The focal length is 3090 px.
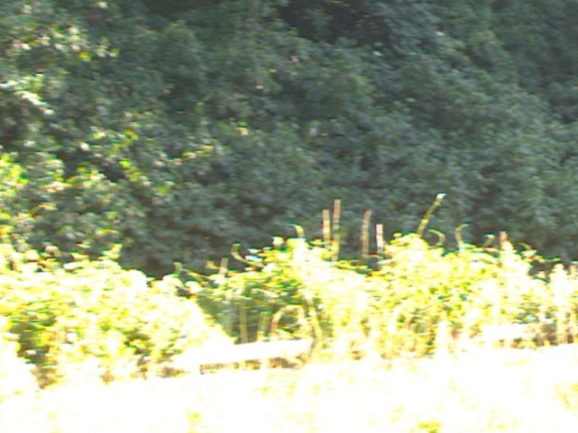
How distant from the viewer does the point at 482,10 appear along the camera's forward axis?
154ft

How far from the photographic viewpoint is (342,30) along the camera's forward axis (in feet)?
160

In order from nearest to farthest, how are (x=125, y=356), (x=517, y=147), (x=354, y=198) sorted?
(x=125, y=356)
(x=354, y=198)
(x=517, y=147)

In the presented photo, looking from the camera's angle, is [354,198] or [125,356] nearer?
[125,356]

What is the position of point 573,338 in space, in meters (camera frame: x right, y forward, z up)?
(2.31, 24.95, -0.99)

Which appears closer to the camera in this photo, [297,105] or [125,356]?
[125,356]

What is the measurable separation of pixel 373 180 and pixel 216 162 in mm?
3508

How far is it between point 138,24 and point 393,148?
4037mm

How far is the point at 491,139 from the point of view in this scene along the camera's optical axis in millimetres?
44727

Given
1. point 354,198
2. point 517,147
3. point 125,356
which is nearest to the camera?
point 125,356

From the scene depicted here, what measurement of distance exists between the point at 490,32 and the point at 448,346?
80.9 ft

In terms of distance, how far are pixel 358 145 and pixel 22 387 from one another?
26.6 meters

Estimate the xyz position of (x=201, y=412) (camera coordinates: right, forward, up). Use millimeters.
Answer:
(-521, 18429, -1167)

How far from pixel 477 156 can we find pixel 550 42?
21.7ft

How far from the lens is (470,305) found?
75.7ft

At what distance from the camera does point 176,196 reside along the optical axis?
3865 cm

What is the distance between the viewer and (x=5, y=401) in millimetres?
16966

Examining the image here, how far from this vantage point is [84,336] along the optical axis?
18.0 metres

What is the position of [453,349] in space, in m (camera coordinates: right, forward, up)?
(1.20, 22.65, -0.97)

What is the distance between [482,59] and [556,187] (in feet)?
10.6

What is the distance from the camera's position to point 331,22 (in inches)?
1923

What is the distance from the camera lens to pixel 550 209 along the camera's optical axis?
144 ft
